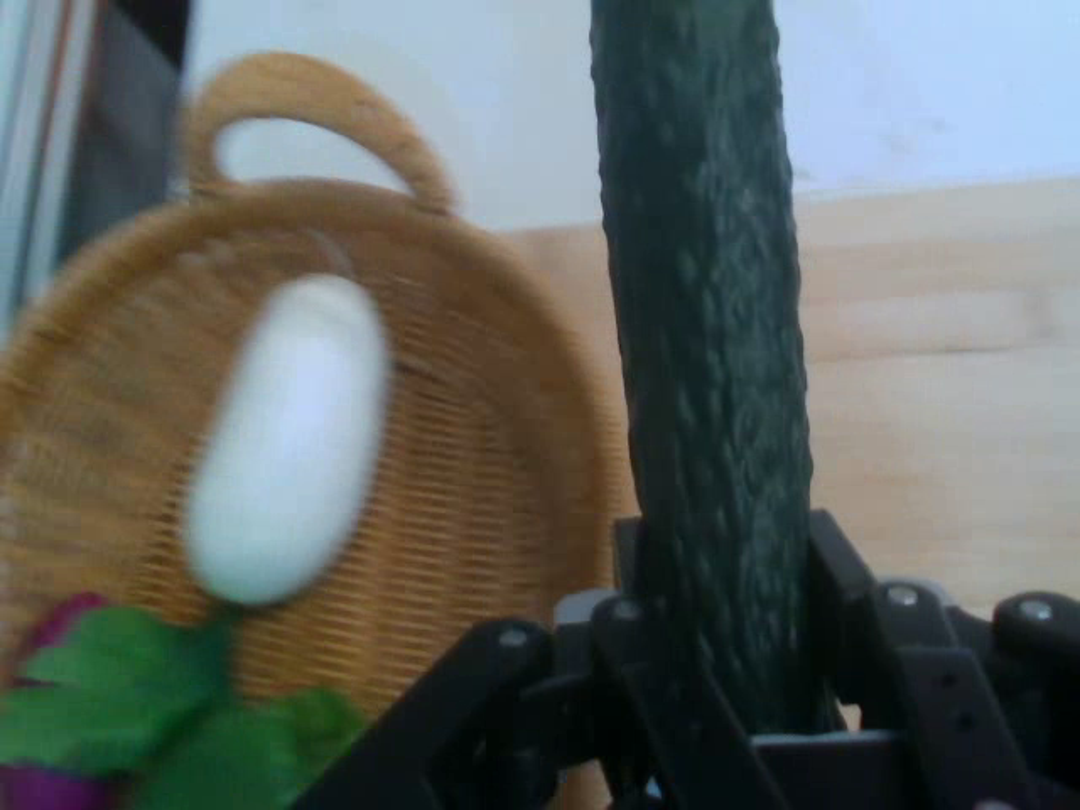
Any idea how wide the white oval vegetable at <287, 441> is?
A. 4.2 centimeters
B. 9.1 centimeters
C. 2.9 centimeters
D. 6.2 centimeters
D.
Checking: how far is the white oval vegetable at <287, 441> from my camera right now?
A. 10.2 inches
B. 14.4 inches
B.
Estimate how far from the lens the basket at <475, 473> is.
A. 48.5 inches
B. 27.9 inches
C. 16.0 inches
C.
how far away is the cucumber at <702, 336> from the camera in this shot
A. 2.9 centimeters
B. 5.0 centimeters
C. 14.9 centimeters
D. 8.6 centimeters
C.
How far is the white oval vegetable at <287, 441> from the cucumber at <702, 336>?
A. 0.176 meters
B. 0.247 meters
B.
